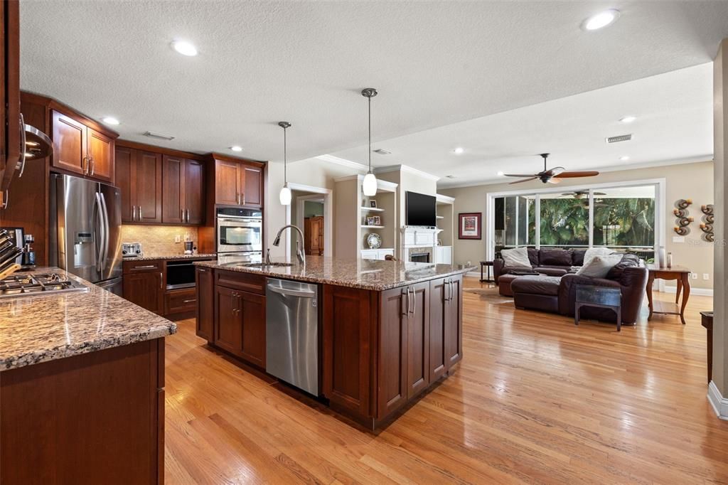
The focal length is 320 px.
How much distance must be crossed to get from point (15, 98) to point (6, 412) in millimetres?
780

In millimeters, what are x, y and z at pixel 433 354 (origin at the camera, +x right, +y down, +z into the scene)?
(510, 824, 2359)

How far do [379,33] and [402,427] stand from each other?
7.87ft

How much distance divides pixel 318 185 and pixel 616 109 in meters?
4.39

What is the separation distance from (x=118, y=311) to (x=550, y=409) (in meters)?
2.48

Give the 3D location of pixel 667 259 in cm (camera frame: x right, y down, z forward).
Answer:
(425, 23, 450)

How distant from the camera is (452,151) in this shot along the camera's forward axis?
557 centimetres

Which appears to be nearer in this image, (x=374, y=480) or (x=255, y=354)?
(x=374, y=480)

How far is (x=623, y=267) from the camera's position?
3.99 meters

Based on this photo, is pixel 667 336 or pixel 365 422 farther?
pixel 667 336

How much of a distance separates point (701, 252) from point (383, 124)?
6897 millimetres

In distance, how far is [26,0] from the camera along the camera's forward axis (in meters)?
1.64

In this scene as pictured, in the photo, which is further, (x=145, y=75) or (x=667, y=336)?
(x=667, y=336)

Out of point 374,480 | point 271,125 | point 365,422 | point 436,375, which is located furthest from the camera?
point 271,125

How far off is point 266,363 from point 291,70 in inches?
89.2

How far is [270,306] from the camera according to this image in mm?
2455

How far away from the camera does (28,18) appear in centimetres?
178

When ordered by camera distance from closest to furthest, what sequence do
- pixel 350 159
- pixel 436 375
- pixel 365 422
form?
pixel 365 422 < pixel 436 375 < pixel 350 159

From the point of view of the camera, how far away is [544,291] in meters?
4.66

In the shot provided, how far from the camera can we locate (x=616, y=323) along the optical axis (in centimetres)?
405

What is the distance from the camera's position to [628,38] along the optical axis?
1.98 meters

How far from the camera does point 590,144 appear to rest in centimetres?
507

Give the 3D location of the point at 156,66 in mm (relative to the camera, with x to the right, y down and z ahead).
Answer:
(-1508, -1280, 2332)
